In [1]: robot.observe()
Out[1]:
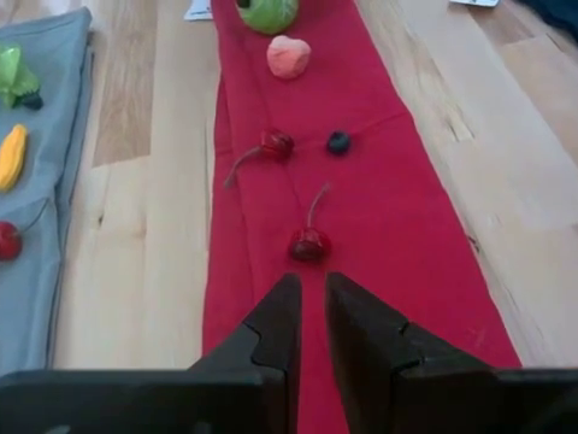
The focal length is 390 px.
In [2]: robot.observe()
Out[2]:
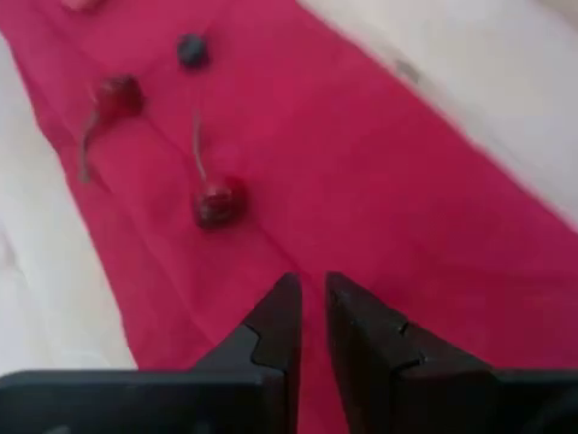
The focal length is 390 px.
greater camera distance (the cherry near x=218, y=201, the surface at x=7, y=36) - The surface at x=7, y=36
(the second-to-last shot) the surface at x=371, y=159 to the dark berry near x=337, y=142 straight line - 2.4 cm
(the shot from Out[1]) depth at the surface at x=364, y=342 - 7.3 cm
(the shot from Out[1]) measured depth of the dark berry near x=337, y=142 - 24.9 cm
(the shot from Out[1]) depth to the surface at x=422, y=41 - 30.5 cm
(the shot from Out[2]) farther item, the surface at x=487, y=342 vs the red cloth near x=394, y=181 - The red cloth near x=394, y=181
